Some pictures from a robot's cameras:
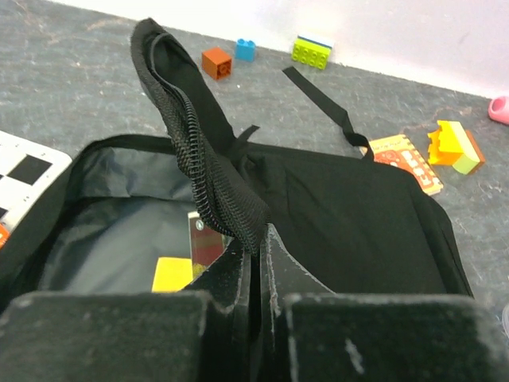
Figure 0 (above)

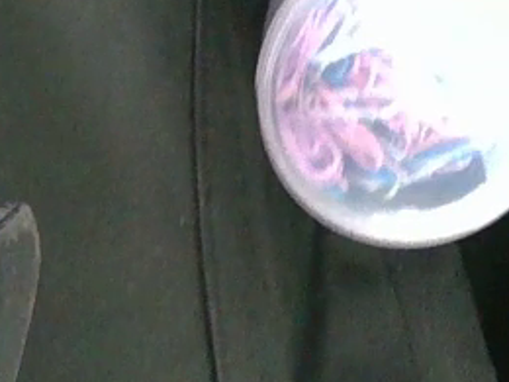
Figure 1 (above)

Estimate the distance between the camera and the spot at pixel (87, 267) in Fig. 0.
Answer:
33.9cm
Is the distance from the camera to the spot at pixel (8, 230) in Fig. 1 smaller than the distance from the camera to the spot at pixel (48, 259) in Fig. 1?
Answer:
Yes
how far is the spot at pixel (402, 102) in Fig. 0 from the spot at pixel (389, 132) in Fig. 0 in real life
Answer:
8.9cm
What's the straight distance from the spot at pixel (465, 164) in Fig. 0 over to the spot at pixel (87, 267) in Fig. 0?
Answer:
51.6cm
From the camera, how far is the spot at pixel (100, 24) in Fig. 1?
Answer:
18.5cm
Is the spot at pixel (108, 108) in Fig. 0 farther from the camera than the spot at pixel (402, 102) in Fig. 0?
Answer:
No
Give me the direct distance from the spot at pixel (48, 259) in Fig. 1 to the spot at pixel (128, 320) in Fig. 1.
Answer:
2.2cm
